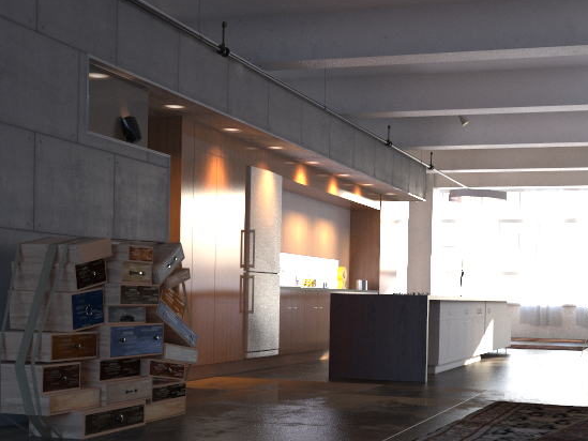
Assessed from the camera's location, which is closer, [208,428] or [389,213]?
[208,428]

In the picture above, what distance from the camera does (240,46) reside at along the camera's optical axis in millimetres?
10803

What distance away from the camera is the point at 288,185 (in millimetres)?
13225

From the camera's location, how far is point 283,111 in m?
11.1

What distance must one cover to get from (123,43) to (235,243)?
351 centimetres

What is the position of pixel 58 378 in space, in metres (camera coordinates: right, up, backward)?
(-1.45, -0.98, -5.94)

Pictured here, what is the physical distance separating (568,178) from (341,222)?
691 cm

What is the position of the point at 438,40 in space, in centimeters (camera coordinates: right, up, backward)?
(150, 186, -996)

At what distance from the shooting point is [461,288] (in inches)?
859

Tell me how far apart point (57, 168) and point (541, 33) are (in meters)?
5.07

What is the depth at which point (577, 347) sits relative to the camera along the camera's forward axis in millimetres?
18629

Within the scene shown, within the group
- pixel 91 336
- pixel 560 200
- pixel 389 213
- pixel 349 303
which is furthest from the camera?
pixel 560 200

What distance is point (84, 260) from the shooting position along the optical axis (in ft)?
20.2

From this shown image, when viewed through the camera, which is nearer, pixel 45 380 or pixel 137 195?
pixel 45 380

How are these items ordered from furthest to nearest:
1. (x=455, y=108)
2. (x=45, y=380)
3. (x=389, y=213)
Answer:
(x=389, y=213) → (x=455, y=108) → (x=45, y=380)

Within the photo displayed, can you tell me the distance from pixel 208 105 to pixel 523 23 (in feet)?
10.7

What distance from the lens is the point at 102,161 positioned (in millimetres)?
7680

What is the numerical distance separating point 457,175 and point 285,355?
1016 cm

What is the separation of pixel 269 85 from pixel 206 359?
3096mm

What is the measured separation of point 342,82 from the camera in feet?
44.0

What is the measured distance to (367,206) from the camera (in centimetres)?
1576

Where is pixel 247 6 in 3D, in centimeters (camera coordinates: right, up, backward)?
(-47, 224, -1040)
